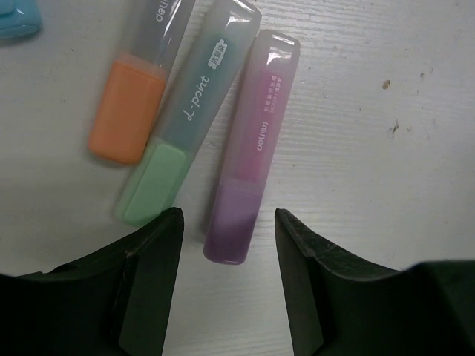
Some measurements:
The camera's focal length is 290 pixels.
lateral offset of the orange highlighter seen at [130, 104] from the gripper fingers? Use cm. Something like 4.1 cm to the left.
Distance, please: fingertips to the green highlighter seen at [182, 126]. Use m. That's about 0.049 m.
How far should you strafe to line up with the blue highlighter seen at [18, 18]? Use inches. Just about 3.1 in to the left.
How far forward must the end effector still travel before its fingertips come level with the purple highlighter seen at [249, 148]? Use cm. The purple highlighter seen at [249, 148] is 2.3 cm ahead.
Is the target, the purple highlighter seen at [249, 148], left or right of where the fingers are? Right for the purple highlighter seen at [249, 148].
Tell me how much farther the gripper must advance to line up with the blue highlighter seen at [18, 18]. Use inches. The blue highlighter seen at [18, 18] is 1.5 in ahead.
